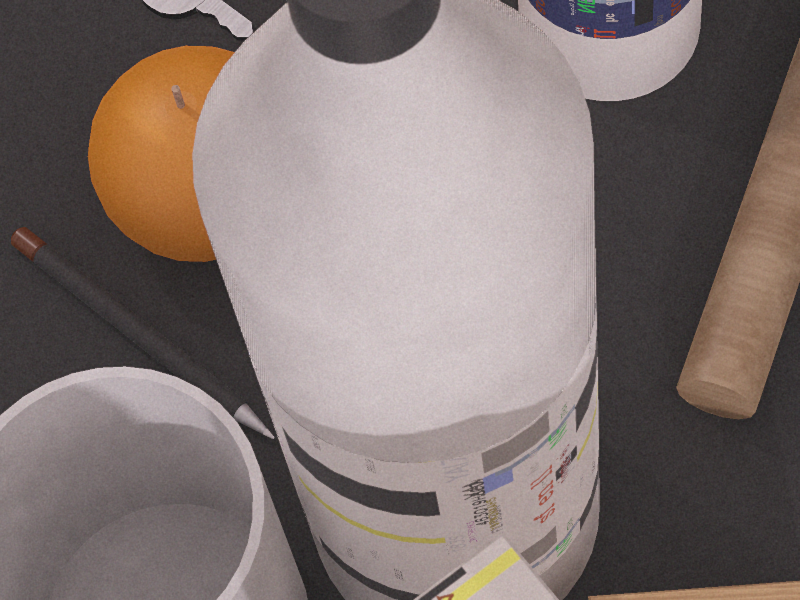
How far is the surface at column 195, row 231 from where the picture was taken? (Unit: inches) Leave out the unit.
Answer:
29.2
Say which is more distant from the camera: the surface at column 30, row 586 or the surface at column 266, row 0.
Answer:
surface at column 266, row 0
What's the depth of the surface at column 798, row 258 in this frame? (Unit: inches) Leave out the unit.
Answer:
29.3
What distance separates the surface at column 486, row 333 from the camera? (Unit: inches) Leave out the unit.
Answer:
20.6
